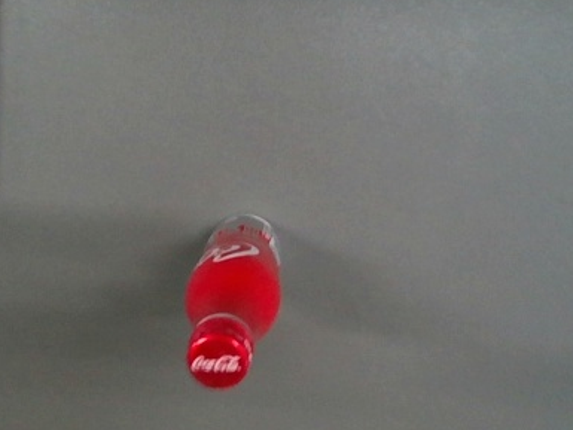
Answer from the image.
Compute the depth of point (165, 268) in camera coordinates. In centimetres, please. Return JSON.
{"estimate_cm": 40.1}
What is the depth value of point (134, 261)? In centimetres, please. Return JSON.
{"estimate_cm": 40.0}
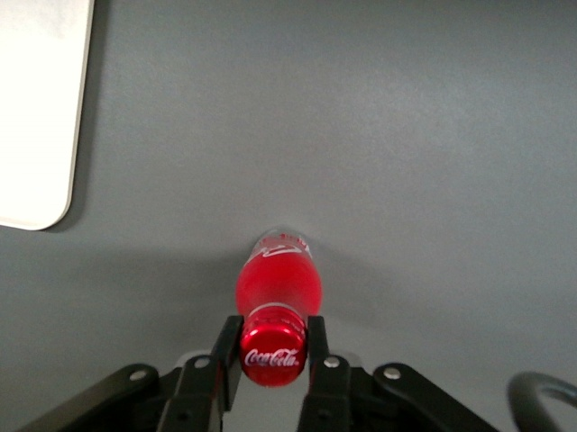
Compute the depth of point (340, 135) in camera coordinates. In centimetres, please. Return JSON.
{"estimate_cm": 30.3}
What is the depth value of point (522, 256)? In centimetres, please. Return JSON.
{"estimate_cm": 30.7}
